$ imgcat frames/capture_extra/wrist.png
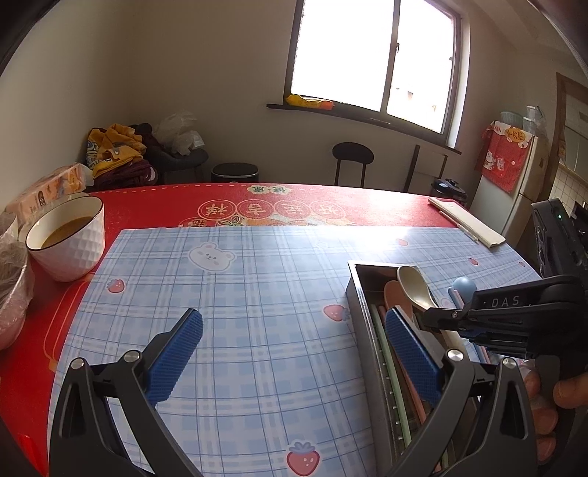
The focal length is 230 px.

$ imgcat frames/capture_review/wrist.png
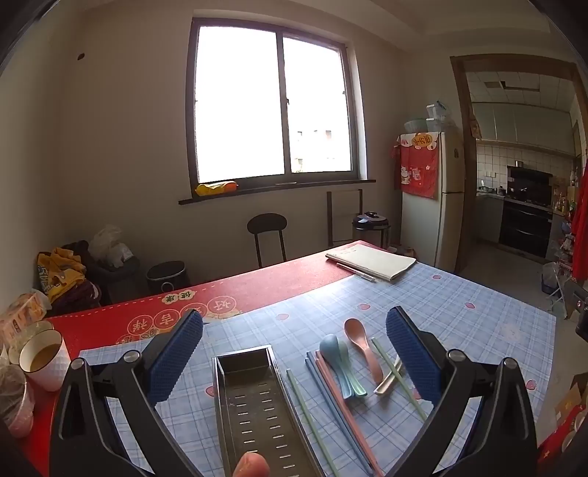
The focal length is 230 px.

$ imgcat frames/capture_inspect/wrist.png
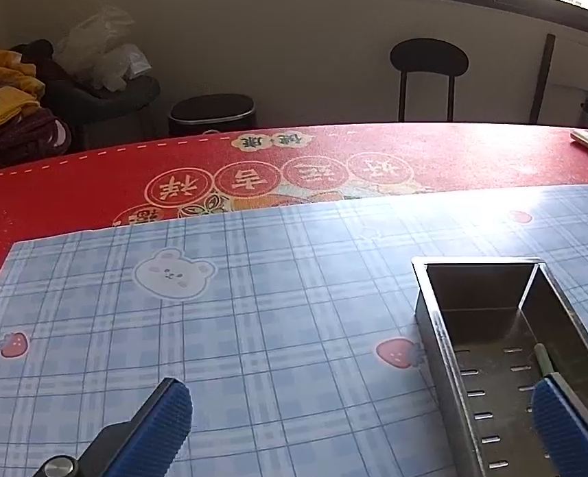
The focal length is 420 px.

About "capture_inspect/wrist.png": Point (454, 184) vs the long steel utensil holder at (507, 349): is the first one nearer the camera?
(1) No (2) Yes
(1) No
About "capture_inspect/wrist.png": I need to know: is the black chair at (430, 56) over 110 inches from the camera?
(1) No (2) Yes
(1) No
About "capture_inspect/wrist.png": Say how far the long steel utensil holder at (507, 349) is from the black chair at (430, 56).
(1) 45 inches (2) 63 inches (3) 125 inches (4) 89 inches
(1) 45 inches
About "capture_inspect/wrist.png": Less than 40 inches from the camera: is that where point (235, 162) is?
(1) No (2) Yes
(2) Yes
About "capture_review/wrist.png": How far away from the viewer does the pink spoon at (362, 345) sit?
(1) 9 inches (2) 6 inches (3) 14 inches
(3) 14 inches
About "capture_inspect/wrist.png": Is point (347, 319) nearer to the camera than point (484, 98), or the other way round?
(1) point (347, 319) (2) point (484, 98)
(1) point (347, 319)
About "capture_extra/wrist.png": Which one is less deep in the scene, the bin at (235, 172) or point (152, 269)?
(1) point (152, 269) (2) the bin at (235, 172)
(1) point (152, 269)
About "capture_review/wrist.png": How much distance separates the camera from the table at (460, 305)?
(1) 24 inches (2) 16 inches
(2) 16 inches
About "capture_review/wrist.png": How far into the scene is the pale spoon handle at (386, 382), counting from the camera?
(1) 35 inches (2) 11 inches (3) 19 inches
(2) 11 inches
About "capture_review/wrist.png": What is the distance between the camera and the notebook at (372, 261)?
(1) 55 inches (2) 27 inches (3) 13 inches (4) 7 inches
(2) 27 inches
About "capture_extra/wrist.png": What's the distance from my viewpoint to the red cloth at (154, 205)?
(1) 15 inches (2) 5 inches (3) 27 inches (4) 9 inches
(1) 15 inches
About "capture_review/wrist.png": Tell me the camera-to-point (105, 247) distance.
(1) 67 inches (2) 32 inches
(2) 32 inches
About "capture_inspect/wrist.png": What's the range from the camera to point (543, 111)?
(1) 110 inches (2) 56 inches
(2) 56 inches
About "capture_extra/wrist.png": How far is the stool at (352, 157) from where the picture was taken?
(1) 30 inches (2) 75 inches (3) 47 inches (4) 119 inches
(3) 47 inches
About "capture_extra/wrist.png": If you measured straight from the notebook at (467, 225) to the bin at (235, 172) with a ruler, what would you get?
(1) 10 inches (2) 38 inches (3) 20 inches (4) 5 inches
(2) 38 inches
